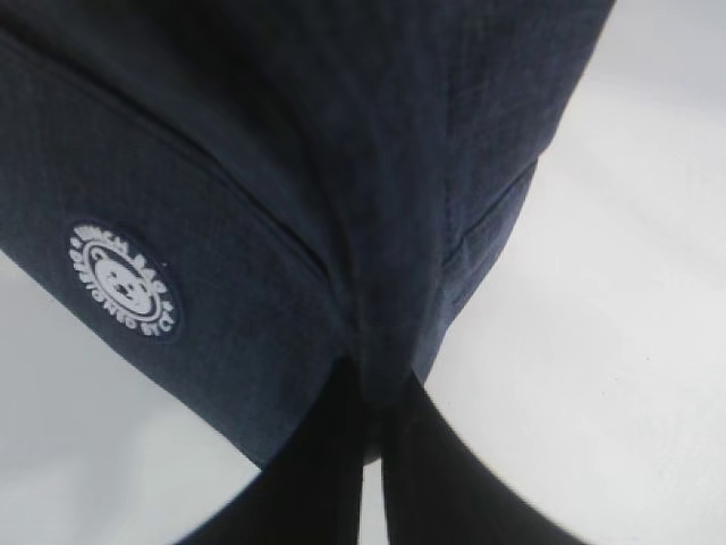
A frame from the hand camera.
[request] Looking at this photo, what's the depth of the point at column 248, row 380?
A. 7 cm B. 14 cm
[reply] B
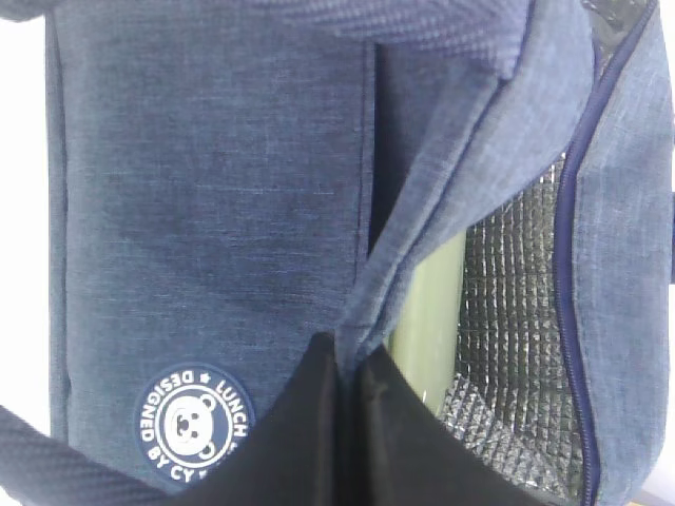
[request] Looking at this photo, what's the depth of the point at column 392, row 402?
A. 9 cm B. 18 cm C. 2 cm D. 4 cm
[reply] A
